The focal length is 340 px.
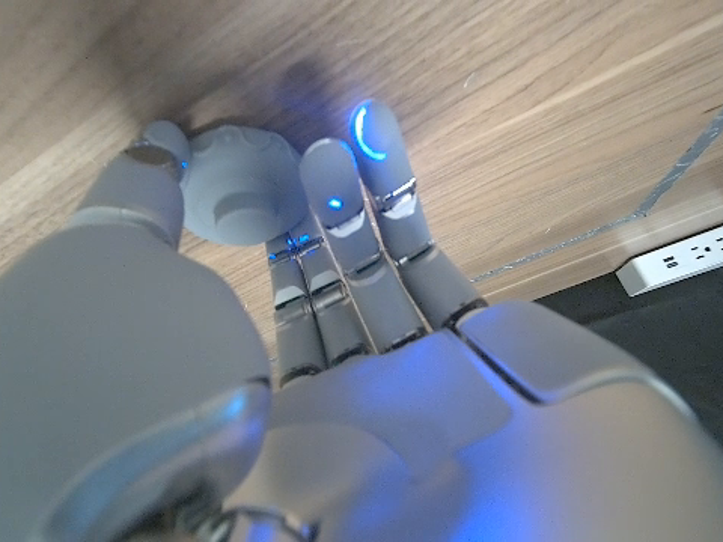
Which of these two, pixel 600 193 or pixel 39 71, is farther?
pixel 600 193

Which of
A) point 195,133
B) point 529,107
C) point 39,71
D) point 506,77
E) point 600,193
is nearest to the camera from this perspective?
point 39,71

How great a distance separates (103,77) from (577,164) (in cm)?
25.6

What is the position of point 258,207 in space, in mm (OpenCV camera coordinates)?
(-42, -23, 133)

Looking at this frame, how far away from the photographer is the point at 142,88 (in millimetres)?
105

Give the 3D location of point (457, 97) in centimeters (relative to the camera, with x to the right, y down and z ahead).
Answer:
(4.1, -6.8, 14.9)

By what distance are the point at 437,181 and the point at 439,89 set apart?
0.062 m

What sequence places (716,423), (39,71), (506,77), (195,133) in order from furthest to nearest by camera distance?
1. (716,423)
2. (506,77)
3. (195,133)
4. (39,71)

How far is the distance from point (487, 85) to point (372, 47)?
0.058 m

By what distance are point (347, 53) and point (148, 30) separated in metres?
0.060

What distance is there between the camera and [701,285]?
1.762 feet

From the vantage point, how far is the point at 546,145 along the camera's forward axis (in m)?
0.201

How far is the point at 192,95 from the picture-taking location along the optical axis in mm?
112

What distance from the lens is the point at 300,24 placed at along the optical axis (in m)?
0.105

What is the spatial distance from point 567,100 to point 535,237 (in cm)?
17.3

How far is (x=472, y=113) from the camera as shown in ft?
0.526

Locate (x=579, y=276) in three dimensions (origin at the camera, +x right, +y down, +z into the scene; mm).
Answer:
(327, 8, 529)

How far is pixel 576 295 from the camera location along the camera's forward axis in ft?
1.947

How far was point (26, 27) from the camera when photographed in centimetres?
8.4

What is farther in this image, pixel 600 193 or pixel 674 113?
pixel 600 193

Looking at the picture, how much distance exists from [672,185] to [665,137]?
0.362ft

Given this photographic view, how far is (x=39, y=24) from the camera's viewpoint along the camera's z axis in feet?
0.278

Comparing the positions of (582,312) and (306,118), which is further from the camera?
(582,312)
